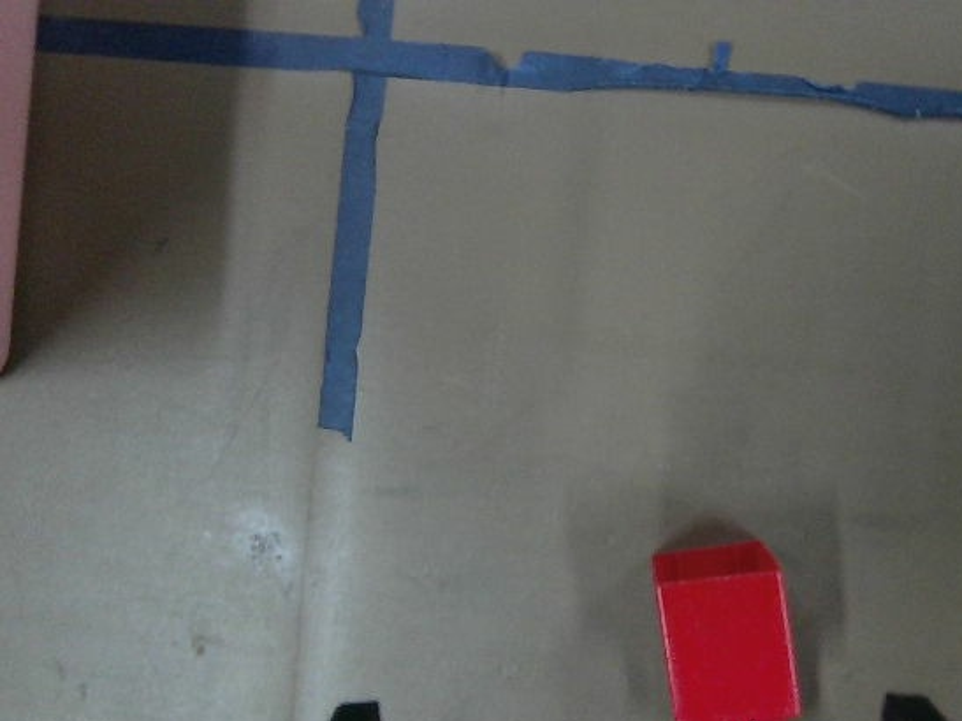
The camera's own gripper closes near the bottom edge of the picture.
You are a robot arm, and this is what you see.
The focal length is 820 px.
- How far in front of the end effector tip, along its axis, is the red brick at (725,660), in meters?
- Approximately 0.038 m.
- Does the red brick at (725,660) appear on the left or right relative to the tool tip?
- Going by the photo, right.
